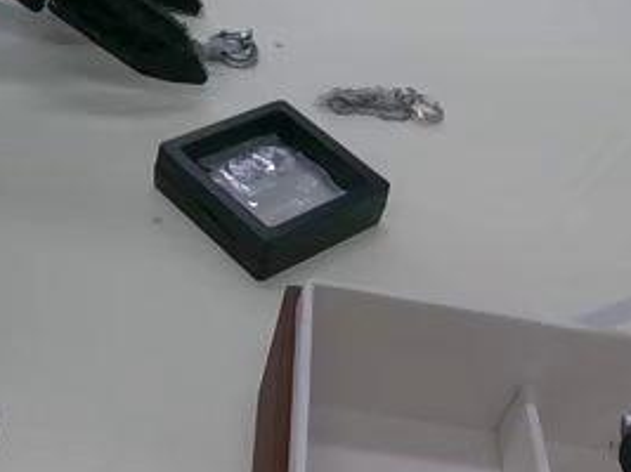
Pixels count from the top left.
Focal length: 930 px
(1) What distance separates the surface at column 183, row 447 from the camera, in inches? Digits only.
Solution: 11.4
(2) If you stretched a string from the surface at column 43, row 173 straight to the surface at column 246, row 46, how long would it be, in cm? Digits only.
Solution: 14.1
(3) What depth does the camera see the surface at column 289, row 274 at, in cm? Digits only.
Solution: 36.0
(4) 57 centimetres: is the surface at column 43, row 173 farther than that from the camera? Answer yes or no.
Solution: no
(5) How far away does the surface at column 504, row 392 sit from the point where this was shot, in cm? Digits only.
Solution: 29.4
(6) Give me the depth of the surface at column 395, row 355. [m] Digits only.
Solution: 0.285
